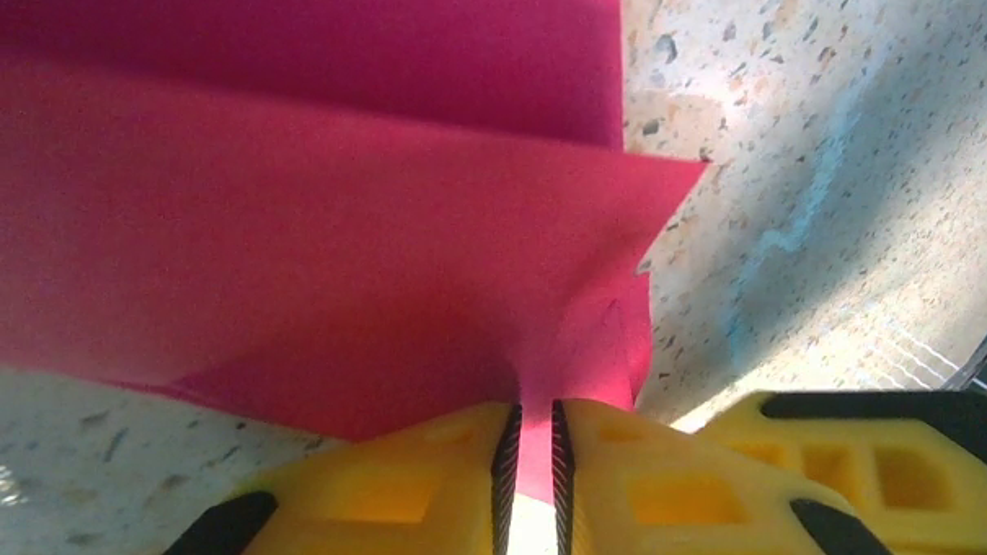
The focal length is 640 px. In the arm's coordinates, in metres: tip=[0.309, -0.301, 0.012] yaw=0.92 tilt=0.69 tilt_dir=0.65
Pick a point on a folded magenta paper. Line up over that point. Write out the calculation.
Folded magenta paper: at (327, 209)
Spot straight below the gripper: (525, 418)
Offset right in the picture ≈ -0.021 m
Offset up in the picture ≈ 0.049 m
Picture right, in the arm's axes = (cos(yaw), sin(yaw)) = (cos(0.92), sin(0.92)) = (0.606, 0.796)
Picture up, in the arm's axes = (-sin(yaw), cos(yaw)) = (-0.796, 0.606)
Move = offset right × picture right + offset up × picture up = -0.021 × (0.606, 0.796) + 0.049 × (-0.796, 0.606) = (-0.052, 0.013) m
New position = tip + move = (0.309, -0.301) + (-0.052, 0.013) = (0.257, -0.288) m
Distance to move = √((-0.052)² + 0.013²) = 0.054 m
Lined up before the move (within 0.02 m)? 0.054 ≥ 0.02, so no
